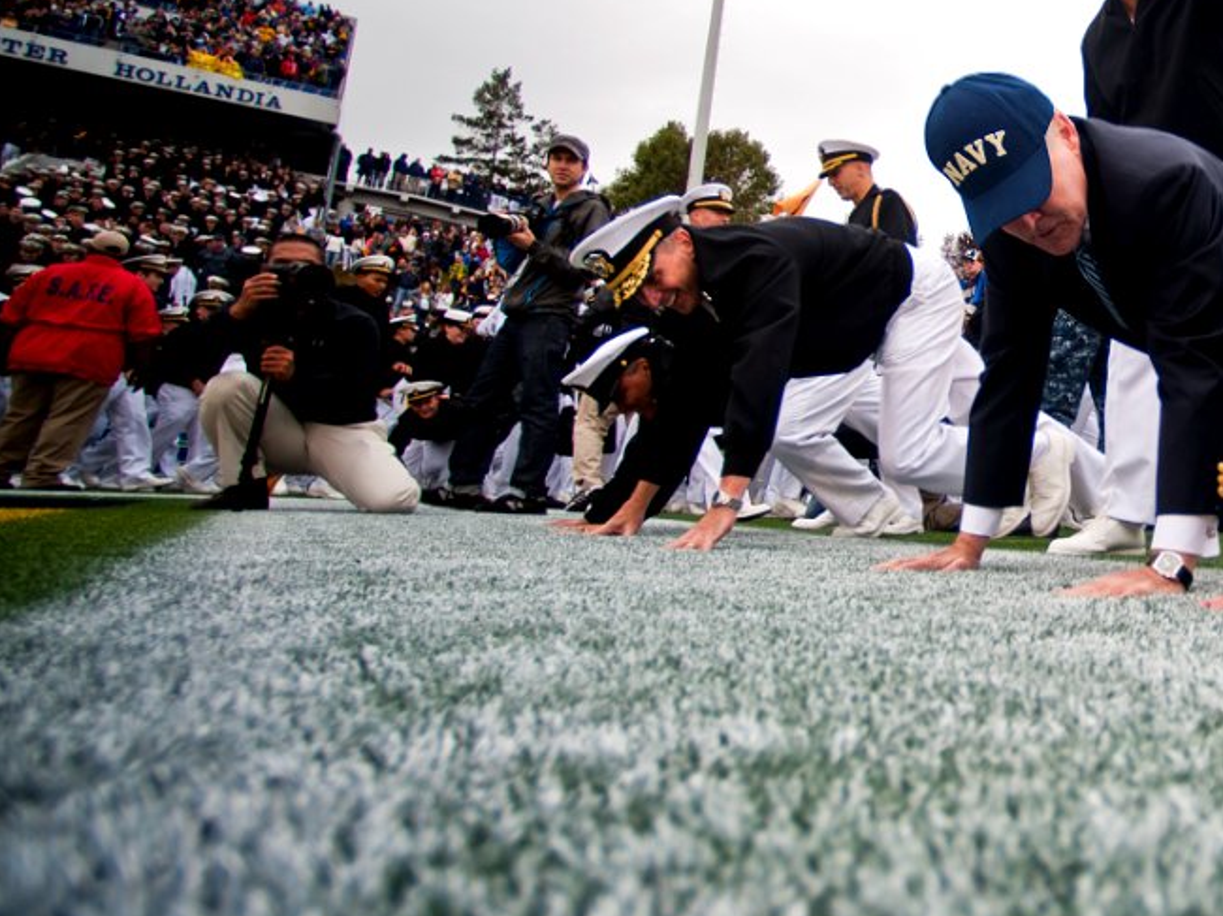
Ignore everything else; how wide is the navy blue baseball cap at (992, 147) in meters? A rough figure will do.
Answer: 0.2 meters
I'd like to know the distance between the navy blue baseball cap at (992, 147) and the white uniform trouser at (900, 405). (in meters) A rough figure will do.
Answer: 1.7 meters
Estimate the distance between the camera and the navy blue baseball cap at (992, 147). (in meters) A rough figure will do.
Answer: 2.2 meters
